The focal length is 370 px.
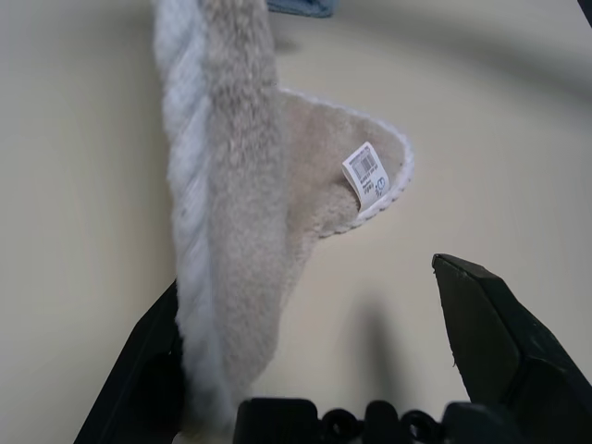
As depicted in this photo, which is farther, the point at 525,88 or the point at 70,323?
the point at 525,88

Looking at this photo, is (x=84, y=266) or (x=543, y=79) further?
(x=543, y=79)

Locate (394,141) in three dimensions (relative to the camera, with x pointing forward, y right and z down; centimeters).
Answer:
(23.9, 6.5, -5.5)

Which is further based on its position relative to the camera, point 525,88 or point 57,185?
point 525,88

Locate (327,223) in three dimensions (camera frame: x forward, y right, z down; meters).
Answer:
(0.192, 0.017, -0.001)

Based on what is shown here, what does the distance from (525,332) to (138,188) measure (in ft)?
0.567

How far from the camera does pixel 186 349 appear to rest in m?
0.079

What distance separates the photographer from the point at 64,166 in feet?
0.637

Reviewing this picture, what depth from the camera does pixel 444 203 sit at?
20.9 cm

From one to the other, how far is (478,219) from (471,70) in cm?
17.4

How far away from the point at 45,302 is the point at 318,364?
4.35 inches

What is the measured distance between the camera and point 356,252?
0.599 feet

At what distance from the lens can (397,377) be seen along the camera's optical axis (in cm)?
14.6

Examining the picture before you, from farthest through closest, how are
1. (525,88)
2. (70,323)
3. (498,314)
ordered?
(525,88)
(70,323)
(498,314)

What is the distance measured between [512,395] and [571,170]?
226 mm

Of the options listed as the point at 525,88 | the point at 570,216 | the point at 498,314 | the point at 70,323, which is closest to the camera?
the point at 498,314

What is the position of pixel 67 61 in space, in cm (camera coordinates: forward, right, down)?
(26.4, -16.5, -12.0)

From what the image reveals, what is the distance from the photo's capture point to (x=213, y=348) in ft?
0.264

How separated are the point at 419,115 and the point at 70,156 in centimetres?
22.6

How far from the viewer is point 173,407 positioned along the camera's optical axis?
80mm

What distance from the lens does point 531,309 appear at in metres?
0.171

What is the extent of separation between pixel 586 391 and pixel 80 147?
234mm

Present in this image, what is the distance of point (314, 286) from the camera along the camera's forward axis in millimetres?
169
